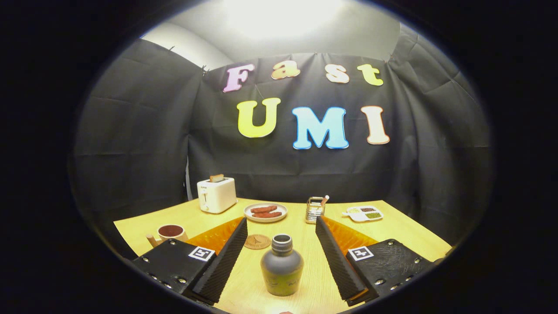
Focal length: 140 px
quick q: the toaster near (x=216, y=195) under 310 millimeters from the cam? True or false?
false
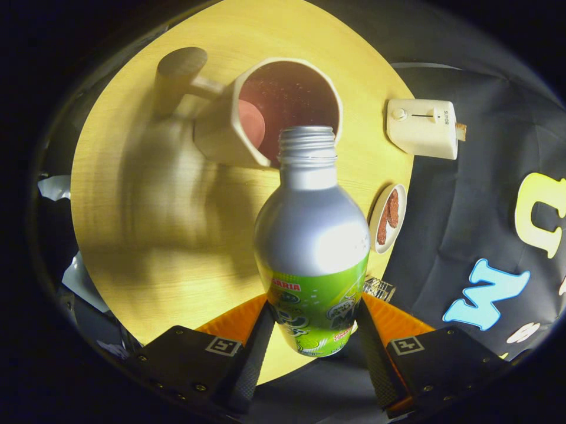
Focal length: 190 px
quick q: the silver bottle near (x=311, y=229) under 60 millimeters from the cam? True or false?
false
